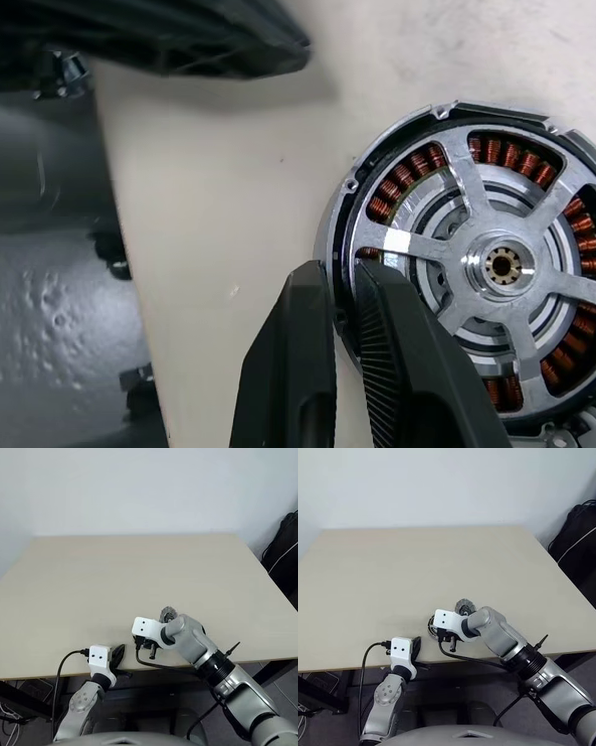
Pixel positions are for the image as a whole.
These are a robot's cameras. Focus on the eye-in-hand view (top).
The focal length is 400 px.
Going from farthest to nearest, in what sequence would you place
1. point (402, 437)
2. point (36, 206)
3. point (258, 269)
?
point (36, 206) > point (258, 269) > point (402, 437)

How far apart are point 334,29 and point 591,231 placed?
4.06 inches

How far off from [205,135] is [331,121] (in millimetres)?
43

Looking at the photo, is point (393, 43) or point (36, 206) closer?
point (393, 43)

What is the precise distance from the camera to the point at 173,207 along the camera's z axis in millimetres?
130

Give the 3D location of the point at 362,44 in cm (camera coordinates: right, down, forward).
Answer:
(2.3, -6.5, 14.3)

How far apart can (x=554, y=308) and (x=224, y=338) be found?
94 millimetres

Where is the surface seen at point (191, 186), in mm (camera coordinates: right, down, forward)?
(-35, -12, 131)

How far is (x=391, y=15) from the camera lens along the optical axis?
0.481ft

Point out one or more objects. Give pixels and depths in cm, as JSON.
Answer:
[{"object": "spoked rotor", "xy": [500, 268], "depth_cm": 9.9}]

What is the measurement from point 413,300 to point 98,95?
0.117 meters

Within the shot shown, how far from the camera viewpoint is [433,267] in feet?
0.339

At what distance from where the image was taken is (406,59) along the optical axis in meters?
0.145

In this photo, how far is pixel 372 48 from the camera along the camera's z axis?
0.472ft

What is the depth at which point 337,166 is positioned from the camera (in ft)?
0.446

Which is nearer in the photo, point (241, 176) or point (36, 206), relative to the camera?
point (241, 176)

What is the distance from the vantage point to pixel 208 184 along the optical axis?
0.430 ft

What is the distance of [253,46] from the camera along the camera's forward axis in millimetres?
109
